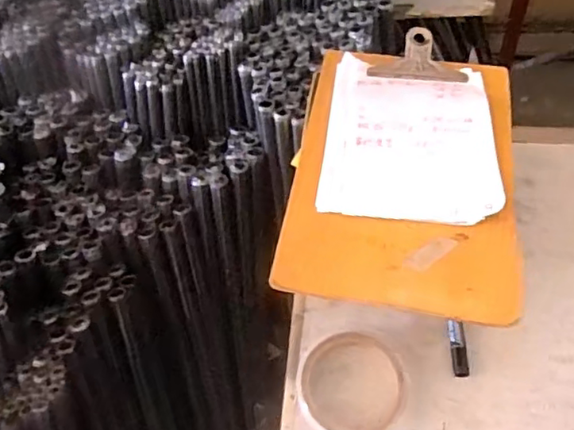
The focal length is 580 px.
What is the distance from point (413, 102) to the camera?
566mm

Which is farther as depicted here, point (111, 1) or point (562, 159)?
point (111, 1)

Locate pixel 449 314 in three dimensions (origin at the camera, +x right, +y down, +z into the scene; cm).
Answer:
(12.7, 7.7, 46.0)

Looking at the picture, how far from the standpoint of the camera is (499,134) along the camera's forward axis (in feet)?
1.757

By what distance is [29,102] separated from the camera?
0.824 m

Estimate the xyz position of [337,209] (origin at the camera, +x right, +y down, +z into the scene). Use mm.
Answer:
(44, -5, 506)

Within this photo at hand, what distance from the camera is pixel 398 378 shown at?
52.4 centimetres

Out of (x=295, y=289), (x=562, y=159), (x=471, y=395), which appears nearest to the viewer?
(x=295, y=289)

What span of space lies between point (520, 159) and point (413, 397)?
1.033 ft

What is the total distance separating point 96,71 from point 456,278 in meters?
0.579

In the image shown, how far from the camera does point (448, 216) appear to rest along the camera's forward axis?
0.493 m

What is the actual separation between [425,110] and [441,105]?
1.8 centimetres

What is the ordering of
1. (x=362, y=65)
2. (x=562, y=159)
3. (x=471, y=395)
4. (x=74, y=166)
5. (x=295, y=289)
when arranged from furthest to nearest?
(x=74, y=166) → (x=562, y=159) → (x=362, y=65) → (x=471, y=395) → (x=295, y=289)

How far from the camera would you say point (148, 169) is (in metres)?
0.778

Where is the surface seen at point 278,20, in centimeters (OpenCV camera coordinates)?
(-1.2, -27.4, 79.4)

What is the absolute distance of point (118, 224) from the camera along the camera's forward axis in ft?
2.410

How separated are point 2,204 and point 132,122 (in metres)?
0.196

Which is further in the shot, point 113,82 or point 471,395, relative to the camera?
point 113,82

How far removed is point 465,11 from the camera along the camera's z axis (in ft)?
2.773

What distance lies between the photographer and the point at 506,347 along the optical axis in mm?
550

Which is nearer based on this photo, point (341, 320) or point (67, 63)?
point (341, 320)

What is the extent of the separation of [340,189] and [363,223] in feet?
0.124

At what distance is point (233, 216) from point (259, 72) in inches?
7.62
